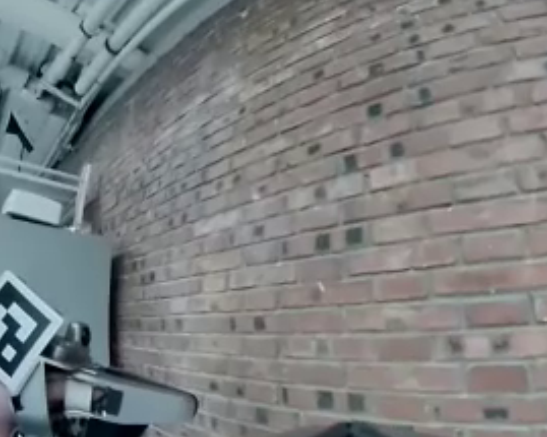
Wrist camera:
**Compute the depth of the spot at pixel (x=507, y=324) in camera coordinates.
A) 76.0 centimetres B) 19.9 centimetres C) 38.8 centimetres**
C

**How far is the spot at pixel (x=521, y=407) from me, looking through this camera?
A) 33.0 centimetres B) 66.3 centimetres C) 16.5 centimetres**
A

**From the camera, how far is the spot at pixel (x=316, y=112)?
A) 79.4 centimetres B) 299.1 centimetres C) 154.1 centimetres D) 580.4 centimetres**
A

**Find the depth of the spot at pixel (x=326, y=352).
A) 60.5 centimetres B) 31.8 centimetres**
A

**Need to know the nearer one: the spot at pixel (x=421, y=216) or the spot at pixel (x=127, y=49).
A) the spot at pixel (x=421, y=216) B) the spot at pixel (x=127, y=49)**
A

